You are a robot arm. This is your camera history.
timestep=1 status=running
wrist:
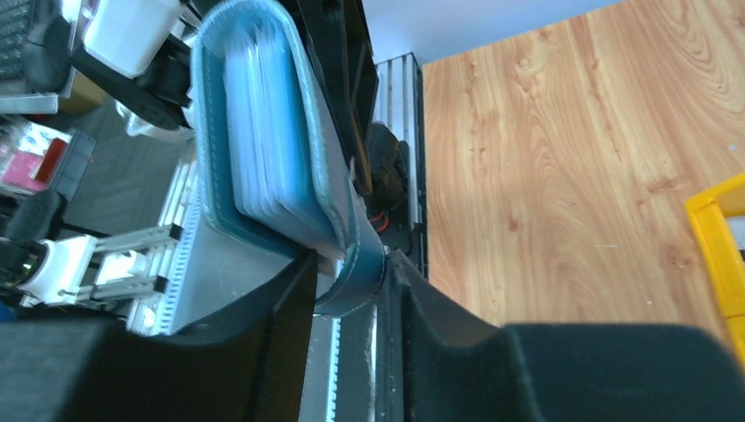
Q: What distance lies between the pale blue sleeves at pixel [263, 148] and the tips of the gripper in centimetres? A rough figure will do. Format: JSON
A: {"estimate_cm": 6}
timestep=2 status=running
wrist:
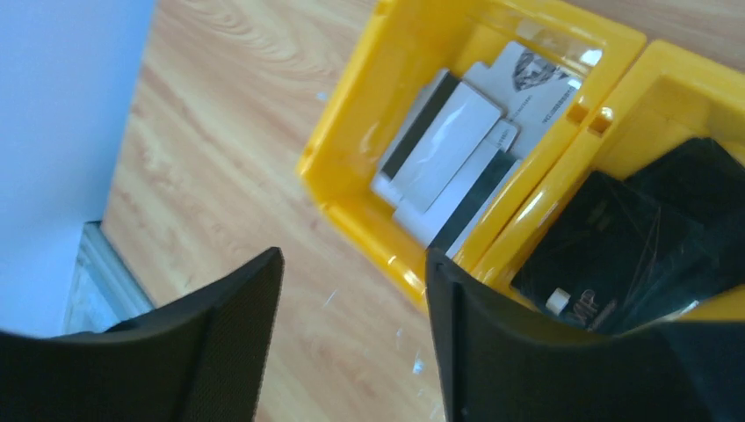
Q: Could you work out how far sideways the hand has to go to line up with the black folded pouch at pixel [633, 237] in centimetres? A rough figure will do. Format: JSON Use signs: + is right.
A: {"right_cm": 15}
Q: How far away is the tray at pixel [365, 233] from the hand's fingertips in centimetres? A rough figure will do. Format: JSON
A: {"estimate_cm": 11}
